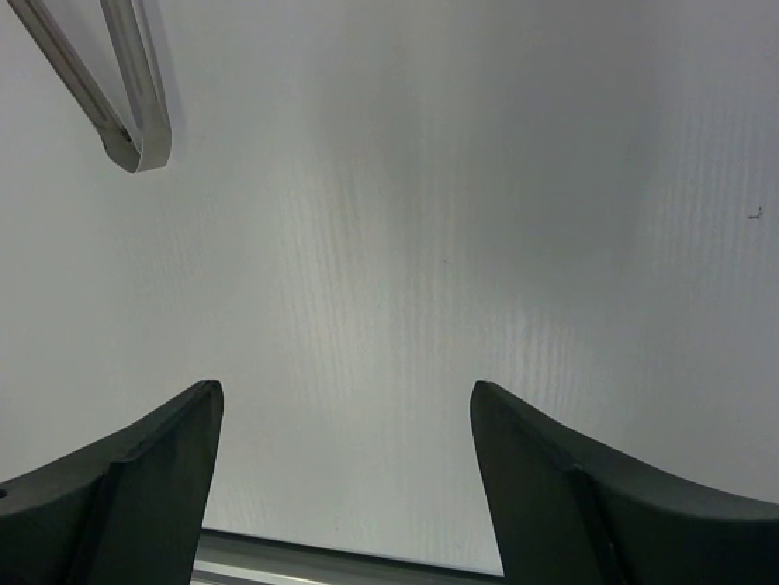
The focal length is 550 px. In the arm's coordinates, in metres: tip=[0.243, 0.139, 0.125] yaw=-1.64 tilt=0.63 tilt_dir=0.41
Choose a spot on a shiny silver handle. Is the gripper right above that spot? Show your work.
Shiny silver handle: pixel (138, 149)
Going straight down, the gripper lands at: (427, 289)
Offset right in the picture ≈ -0.141 m
Offset up in the picture ≈ 0.061 m
Picture right, in the arm's axes = (cos(yaw), sin(yaw)) = (cos(-1.64), sin(-1.64)) = (-0.069, -0.998)
Picture up, in the arm's axes = (-sin(yaw), cos(yaw)) = (0.998, -0.069)
Move = offset right × picture right + offset up × picture up = -0.141 × (-0.069, -0.998) + 0.061 × (0.998, -0.069) = (0.071, 0.137) m
Target = tip + move = (0.243, 0.139) + (0.071, 0.137) = (0.314, 0.276) m
Distance to move = √(0.071² + 0.137²) = 0.154 m
Lined up (within 0.02 m)? 0.154 ≥ 0.02, so no
